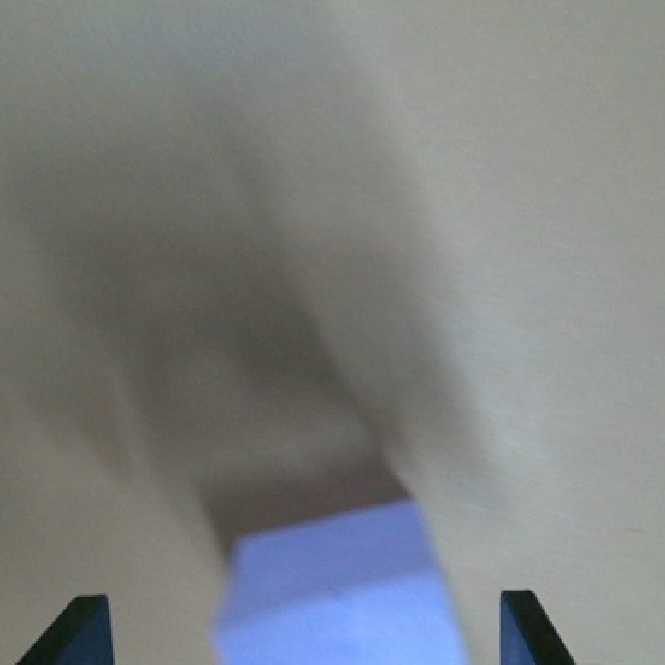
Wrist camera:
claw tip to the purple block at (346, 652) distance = 15 mm.
